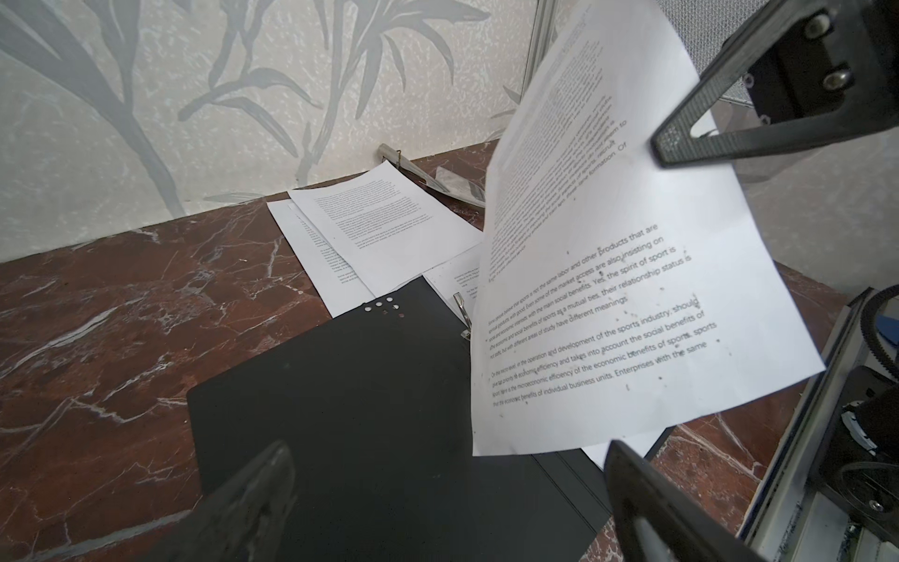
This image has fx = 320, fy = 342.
L/R offset to the hanging sheet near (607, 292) from the tips? Reply in plain English.
Answer: 88 mm right, roughly.
Project the fingertip-to-hanging sheet vector onto the approach axis: how long is it? Reply in plain English.
Answer: Approx. 87 mm.
I'd like to know the vertical offset, gripper frame, from my fingers' line to the hanging sheet. Reply in plain English.
Answer: Target offset 6 mm up.
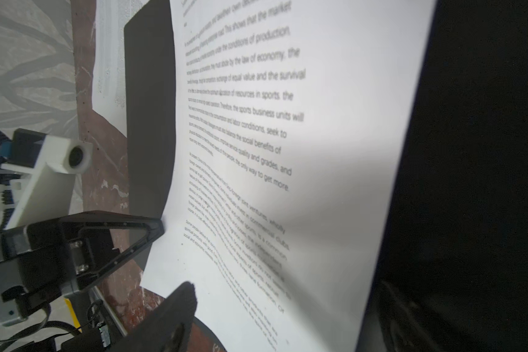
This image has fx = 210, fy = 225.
L/R offset to the white printed sheet near (315, 147) from the tips? Reply in plain English.
Answer: 14 mm right, roughly.
Project the fingertip-to-white printed sheet near (315, 147) vector onto the approach axis: how long is it? Reply in plain English.
Answer: Approx. 20 mm.
I'd like to know the vertical offset, gripper frame, from my fingers' line to the white printed sheet near (315, 147). Reply in plain English.
Answer: Target offset 57 mm up.
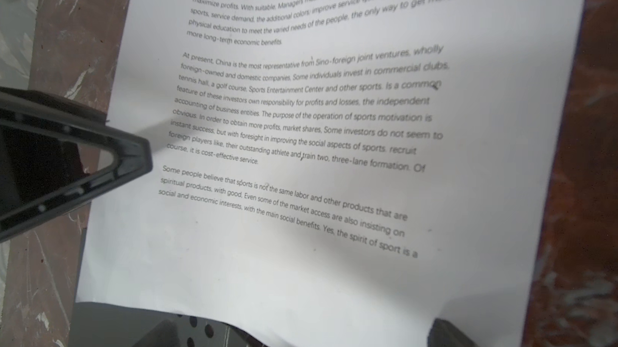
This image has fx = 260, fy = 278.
L/R offset to the files near (320, 114) from the tips? Reply in plain English.
Answer: 12 mm right, roughly.
Project the fingertip-to-files near (320, 114) vector onto the approach axis: how long is it? Reply in plain English.
Answer: Approx. 66 mm.
I'd like to know the vertical offset, gripper frame, from my fingers' line to the files near (320, 114). Reply in plain English.
Answer: Target offset 60 mm up.
